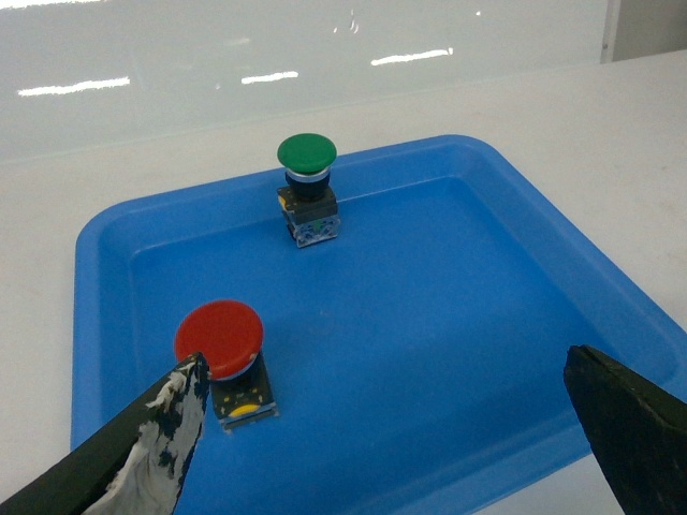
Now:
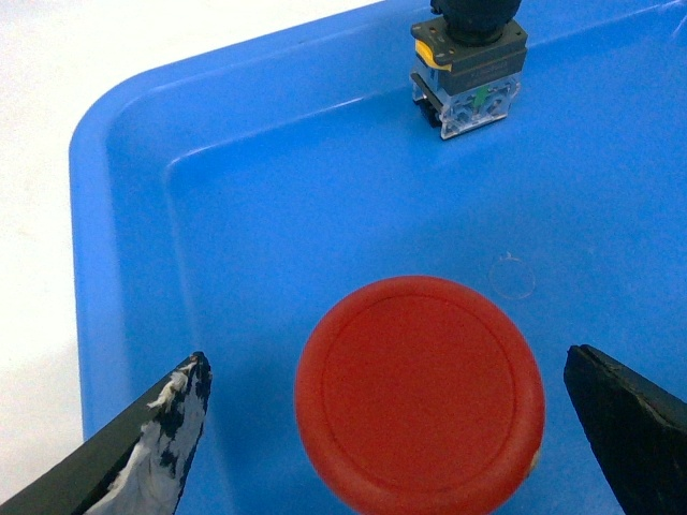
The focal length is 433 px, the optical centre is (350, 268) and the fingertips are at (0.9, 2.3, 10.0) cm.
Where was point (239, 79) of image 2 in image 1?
[180, 208]
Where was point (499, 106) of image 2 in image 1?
[331, 230]
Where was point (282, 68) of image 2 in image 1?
[207, 204]
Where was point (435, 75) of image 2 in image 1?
[290, 214]
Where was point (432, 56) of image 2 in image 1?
[284, 205]
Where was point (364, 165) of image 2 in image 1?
[251, 260]
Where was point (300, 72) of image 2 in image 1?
[217, 206]
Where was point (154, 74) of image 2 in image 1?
[129, 203]
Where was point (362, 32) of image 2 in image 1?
[255, 187]
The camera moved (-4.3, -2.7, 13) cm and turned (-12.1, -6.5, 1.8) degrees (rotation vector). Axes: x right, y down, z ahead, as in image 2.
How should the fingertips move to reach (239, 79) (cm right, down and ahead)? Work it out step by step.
Match in image 1: (180, 208)
Lens distortion: small
With the camera's turn undone = (180, 208) rotated by (12.1, 6.5, -1.8) degrees = (224, 120)
Shift in y = 120 - 79 = 41 px
Pixels from centre = 120 - 268 = -148 px
Depth = (focal length * move down - pixels from centre * move ahead) / shift = (433 * (-2.7) - (-148) * 13) / 41 = (-1169.1 - (-1924)) / 41 = 754.9 / 41 = 18.4 cm
Right of the camera = (x - centre x) * depth / focal length = (239 - 350) * 18.4 / 433 = -4.7 cm
Down from the camera = (y - centre y) * depth / focal length = (79 - 268) * 18.4 / 433 = -8.0 cm
Offset = (right, down, depth) - fingertips = (-4.7, -8.0, 18.4) - (0.9, 2.3, 10.0) = (-5.6, -10.3, 8.4) cm
Between the fingers? no
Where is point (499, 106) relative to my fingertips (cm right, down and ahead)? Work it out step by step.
Match in image 1: (331, 230)
Lens distortion: small
With the camera's turn undone = (331, 230) rotated by (12.1, 6.5, -1.8) degrees = (378, 134)
Shift in x = 378 - 499 = -121 px
Pixels from centre = 378 - 350 = 28 px
Depth = (focal length * move right - pixels from centre * move ahead) / shift = (433 * (-4.3) - 28 * 13) / (-121) = (-1861.9 - 364) / (-121) = -2225.9 / (-121) = 18.4 cm
Right of the camera = (x - centre x) * depth / focal length = (499 - 350) * 18.4 / 433 = 6.3 cm
Down from the camera = (y - centre y) * depth / focal length = (106 - 268) * 18.4 / 433 = -6.9 cm
Offset = (right, down, depth) - fingertips = (6.3, -6.9, 18.4) - (0.9, 2.3, 10.0) = (5.4, -9.2, 8.4) cm
Between the fingers? no
